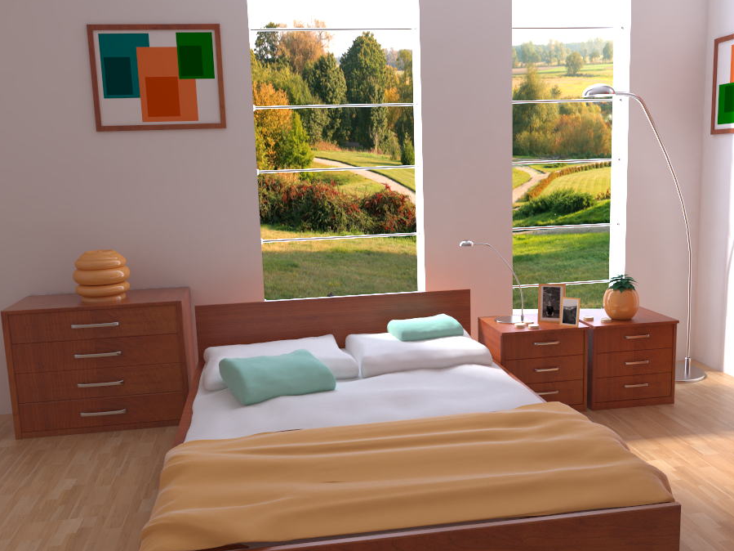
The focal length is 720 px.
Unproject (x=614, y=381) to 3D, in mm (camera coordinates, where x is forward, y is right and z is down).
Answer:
(3543, 1215, 519)

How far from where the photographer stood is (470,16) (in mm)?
3873

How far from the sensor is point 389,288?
6164 mm

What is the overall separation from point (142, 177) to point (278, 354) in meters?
1.22

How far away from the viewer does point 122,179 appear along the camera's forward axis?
12.2 ft

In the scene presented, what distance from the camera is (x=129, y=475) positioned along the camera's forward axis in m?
2.98

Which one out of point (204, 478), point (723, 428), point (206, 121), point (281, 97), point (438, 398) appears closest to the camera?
point (204, 478)

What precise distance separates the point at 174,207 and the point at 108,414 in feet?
3.59

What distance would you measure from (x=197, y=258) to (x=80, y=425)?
101 cm

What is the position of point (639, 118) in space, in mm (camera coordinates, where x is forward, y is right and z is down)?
(4095, 1542, -888)

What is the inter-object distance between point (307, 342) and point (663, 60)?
2543mm

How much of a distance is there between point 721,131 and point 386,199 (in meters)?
2.74

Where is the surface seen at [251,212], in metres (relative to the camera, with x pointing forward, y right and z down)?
(3.85, -0.61, -0.33)

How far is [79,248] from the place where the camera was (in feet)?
12.3

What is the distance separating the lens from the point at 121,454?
3.21m

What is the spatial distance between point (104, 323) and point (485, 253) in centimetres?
204

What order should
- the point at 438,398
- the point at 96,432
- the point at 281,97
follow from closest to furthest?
the point at 438,398 → the point at 96,432 → the point at 281,97

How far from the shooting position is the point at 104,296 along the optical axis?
3507 millimetres

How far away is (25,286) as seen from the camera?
147 inches

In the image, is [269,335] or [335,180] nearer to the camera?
[269,335]

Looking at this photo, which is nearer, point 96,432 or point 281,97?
point 96,432

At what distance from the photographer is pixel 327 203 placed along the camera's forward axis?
5.99 metres
